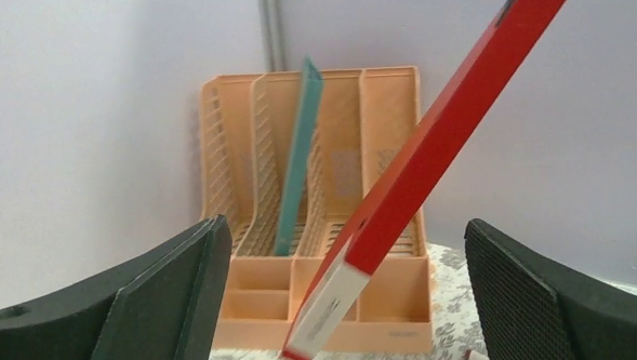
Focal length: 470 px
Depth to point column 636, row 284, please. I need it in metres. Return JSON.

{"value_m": 0.657}

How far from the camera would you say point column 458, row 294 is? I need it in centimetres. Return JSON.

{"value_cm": 62.0}

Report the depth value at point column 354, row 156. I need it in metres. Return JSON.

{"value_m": 0.786}

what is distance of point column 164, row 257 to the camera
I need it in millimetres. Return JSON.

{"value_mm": 107}

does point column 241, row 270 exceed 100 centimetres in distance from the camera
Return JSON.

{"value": false}

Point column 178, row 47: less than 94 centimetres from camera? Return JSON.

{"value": true}

